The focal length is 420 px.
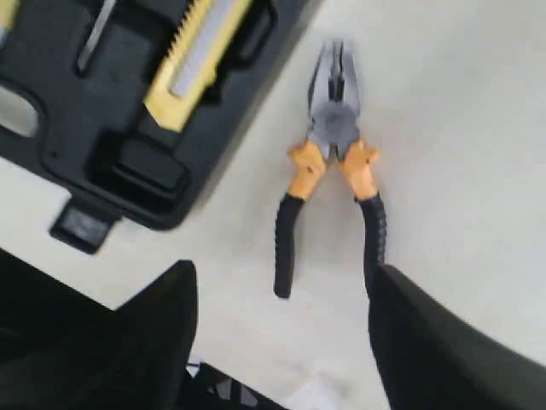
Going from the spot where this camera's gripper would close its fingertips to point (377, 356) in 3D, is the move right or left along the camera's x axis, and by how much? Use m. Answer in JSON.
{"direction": "right", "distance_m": 0.026}

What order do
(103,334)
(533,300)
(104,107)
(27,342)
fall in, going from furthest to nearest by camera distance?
1. (27,342)
2. (533,300)
3. (104,107)
4. (103,334)

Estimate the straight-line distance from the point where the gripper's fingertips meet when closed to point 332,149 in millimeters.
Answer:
127

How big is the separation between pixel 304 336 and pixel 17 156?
20.2 centimetres

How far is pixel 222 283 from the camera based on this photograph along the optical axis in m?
0.272

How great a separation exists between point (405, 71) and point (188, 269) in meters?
0.160

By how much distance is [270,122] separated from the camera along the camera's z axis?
0.757 feet

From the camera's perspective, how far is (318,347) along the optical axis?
0.936ft

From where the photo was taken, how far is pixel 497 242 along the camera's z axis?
245 mm

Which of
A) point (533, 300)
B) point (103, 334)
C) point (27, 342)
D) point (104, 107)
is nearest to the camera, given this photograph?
point (103, 334)

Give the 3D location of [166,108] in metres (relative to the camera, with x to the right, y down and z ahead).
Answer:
(-0.053, -0.039, 0.210)

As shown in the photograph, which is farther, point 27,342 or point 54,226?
point 27,342

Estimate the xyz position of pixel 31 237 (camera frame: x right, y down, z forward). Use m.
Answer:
(-0.154, 0.032, 0.271)

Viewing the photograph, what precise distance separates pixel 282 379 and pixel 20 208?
8.17 inches

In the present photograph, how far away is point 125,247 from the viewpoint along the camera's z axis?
0.268 meters

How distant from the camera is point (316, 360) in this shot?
29.0cm

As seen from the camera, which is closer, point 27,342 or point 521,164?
point 521,164

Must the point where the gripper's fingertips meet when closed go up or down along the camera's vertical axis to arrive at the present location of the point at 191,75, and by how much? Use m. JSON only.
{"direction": "up", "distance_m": 0.088}

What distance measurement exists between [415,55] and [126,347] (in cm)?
19.4

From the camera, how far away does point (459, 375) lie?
6.6 cm

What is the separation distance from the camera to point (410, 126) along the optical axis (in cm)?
22.5

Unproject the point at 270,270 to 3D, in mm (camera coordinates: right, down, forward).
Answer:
(-2, 52, 266)

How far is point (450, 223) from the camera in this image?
243 mm

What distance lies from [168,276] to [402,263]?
18.5cm

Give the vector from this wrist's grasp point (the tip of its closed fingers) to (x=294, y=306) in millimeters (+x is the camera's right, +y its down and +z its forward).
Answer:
(13, 43, 154)

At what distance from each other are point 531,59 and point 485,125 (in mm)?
37

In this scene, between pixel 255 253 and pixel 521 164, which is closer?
pixel 521 164
